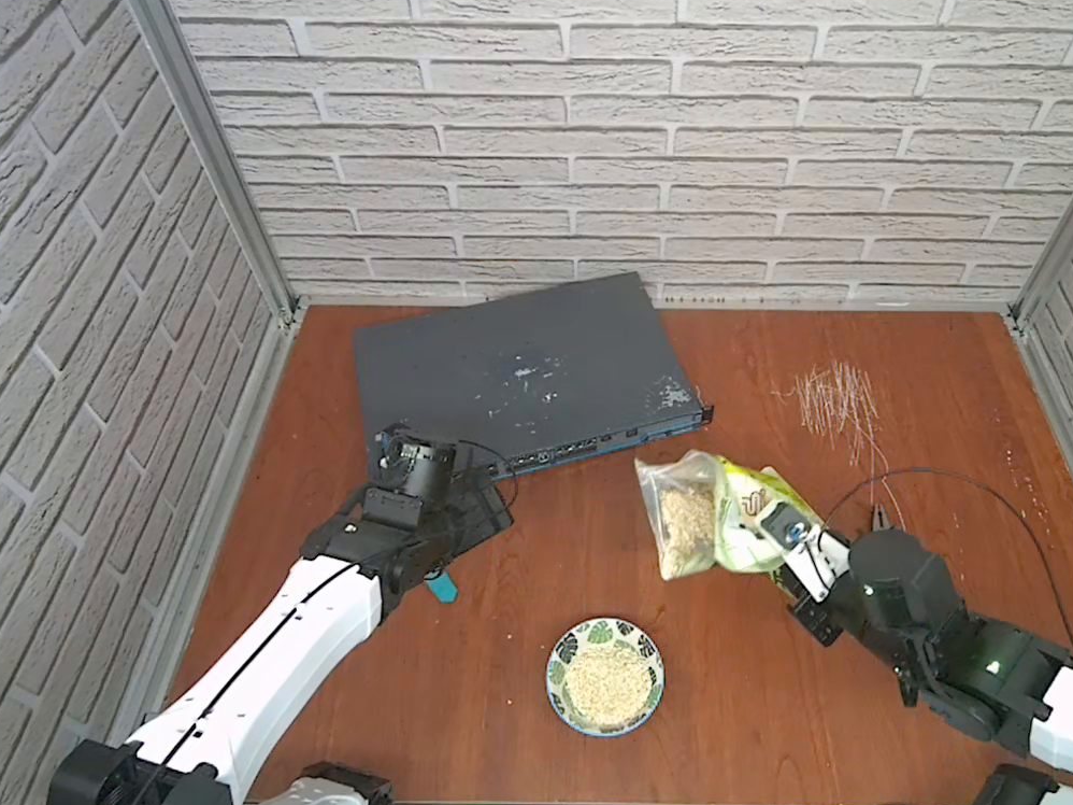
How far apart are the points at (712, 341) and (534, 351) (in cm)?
27.7
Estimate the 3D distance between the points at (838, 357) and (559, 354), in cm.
42.0
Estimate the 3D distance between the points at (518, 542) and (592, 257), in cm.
46.3
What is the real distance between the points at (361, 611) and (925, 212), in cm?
94.8
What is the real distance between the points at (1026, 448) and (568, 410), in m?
0.630
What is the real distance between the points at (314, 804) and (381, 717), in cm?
24.1
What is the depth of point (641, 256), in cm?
120.5
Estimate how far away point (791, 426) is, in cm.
108.9
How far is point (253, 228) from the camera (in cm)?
112.6
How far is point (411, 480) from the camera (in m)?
0.671
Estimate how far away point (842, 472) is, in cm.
104.6
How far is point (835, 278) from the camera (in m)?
1.239
